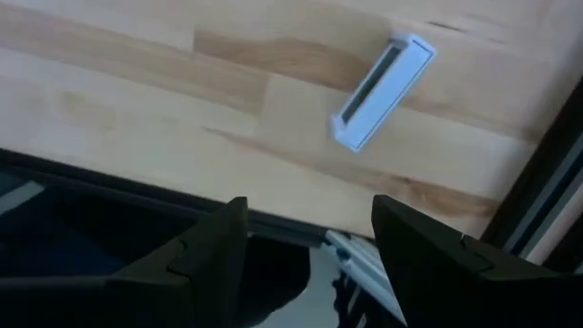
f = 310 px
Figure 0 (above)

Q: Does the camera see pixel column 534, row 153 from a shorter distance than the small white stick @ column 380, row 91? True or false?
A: False.
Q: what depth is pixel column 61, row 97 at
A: ~20.2 centimetres.
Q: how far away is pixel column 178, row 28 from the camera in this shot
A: ~18.0 centimetres.
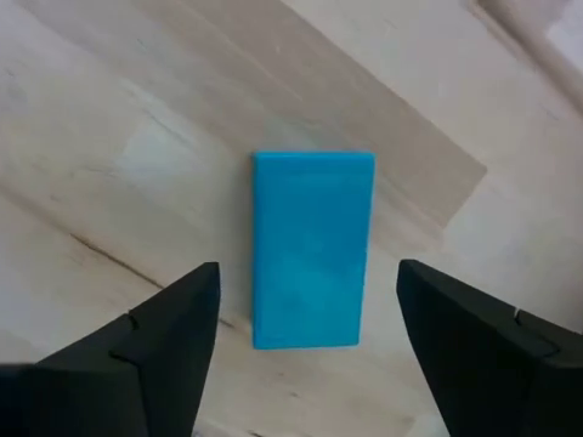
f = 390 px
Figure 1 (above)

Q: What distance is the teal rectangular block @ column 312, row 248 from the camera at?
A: ~12.3 centimetres.
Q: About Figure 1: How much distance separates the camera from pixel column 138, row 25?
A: ~11.3 centimetres.
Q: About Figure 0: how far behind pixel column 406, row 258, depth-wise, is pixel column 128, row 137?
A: ~12.9 centimetres.
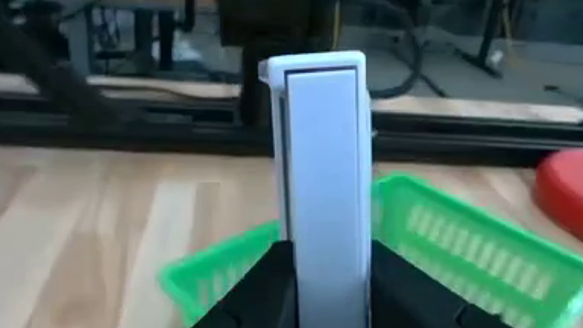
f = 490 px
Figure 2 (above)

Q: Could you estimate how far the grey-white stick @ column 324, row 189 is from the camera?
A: ~8.5 centimetres.
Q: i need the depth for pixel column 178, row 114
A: ~43.8 centimetres.
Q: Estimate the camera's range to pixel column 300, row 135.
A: ~8.4 centimetres.
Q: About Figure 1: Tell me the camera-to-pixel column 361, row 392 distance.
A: ~16.0 centimetres.
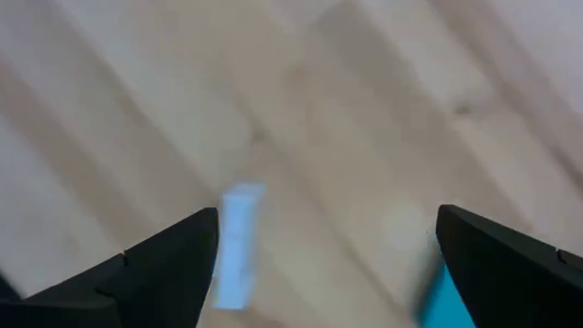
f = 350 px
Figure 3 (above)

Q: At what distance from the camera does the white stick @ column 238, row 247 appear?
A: ~18.8 centimetres.
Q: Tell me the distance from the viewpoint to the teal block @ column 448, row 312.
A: ~20.4 centimetres.
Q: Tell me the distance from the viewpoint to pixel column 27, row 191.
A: ~22.8 centimetres.
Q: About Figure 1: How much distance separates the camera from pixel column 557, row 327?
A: ~6.9 centimetres.
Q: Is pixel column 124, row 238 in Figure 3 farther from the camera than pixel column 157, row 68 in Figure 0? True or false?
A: True.
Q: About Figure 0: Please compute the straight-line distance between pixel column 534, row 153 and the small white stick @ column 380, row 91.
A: ~12.3 centimetres.
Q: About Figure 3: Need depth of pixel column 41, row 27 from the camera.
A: ~21.5 centimetres.
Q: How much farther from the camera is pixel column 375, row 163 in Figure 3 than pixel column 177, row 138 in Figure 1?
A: 8.9 centimetres.
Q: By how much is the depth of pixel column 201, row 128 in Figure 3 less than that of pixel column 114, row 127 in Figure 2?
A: 17.6 centimetres.
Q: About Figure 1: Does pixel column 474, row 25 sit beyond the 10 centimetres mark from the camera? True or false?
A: True.
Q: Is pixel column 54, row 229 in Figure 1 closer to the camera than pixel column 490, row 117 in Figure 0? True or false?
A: True.
